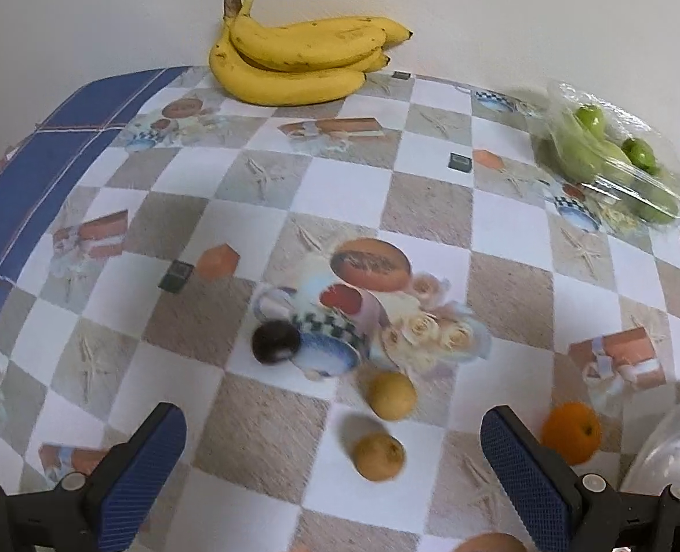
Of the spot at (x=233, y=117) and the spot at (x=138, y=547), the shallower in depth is the spot at (x=138, y=547).
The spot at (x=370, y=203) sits 26 cm from the camera.
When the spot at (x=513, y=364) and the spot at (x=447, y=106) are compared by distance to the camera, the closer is the spot at (x=513, y=364).
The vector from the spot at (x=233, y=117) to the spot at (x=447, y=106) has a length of 22 cm.
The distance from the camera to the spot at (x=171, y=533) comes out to 14 cm.
